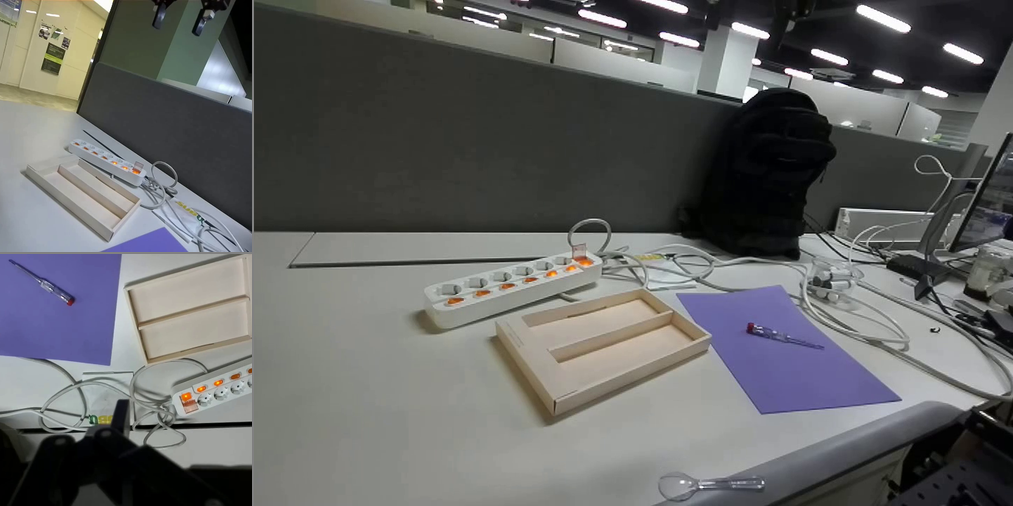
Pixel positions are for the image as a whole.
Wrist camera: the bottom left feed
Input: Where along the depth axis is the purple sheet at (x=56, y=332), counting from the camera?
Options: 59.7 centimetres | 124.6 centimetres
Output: 59.7 centimetres
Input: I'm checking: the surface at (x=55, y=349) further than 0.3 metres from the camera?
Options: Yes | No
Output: Yes
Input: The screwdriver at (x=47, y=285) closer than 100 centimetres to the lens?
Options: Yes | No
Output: Yes
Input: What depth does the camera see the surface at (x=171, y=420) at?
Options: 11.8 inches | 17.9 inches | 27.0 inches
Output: 27.0 inches
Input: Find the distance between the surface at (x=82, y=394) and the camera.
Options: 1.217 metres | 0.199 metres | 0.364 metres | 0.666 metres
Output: 0.666 metres
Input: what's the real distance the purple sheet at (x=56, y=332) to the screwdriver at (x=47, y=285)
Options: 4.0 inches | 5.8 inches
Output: 4.0 inches
